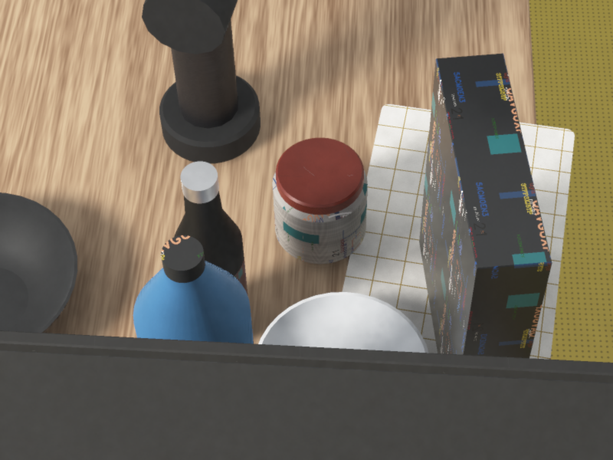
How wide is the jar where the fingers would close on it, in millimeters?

87

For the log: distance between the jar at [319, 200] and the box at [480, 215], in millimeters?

253

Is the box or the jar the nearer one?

box

